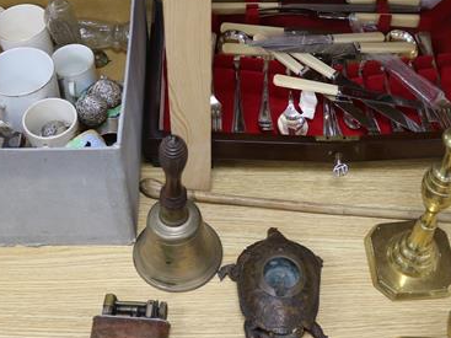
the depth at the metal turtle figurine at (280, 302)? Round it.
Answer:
Around 0.96 metres.
